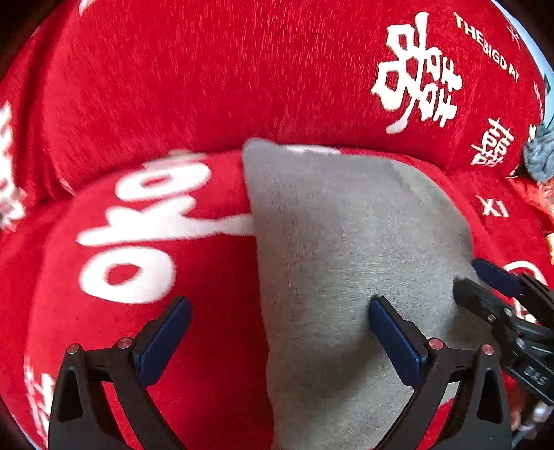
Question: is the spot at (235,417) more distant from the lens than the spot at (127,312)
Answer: nope

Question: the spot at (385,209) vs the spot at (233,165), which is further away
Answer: the spot at (233,165)

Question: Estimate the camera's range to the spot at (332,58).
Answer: ~17.0 cm

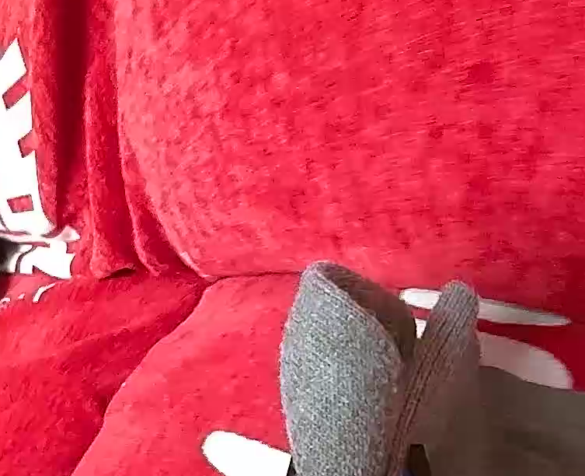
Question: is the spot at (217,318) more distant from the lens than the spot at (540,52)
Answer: yep

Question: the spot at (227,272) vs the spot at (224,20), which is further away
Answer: the spot at (227,272)

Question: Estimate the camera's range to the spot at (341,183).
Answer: ~21.3 cm

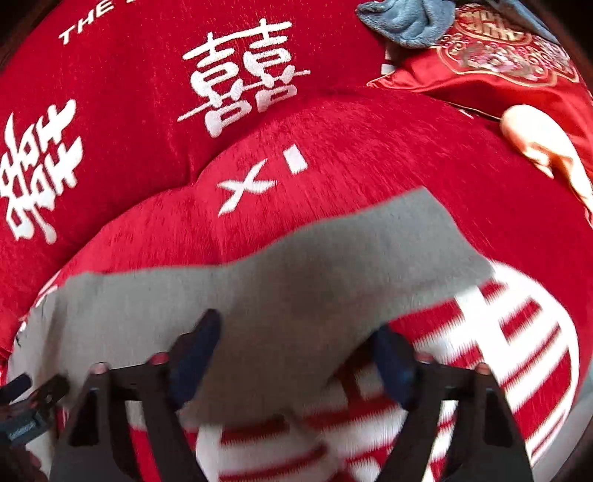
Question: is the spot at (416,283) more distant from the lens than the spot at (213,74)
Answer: nope

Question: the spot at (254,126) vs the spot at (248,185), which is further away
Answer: the spot at (254,126)

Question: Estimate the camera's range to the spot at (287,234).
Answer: ~16.7 cm

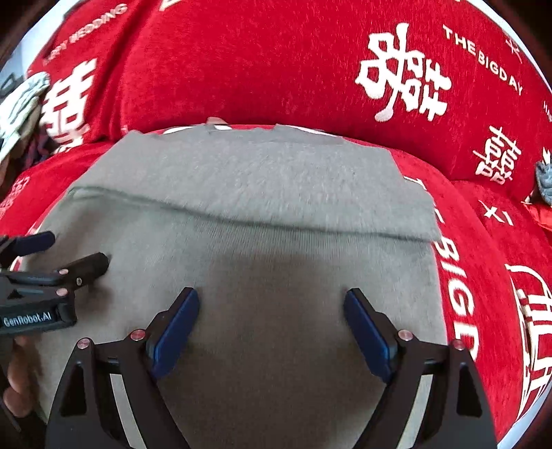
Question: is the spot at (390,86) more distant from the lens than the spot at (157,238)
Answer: yep

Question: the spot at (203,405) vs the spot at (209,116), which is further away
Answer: the spot at (209,116)

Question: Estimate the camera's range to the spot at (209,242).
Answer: ~14.3 cm

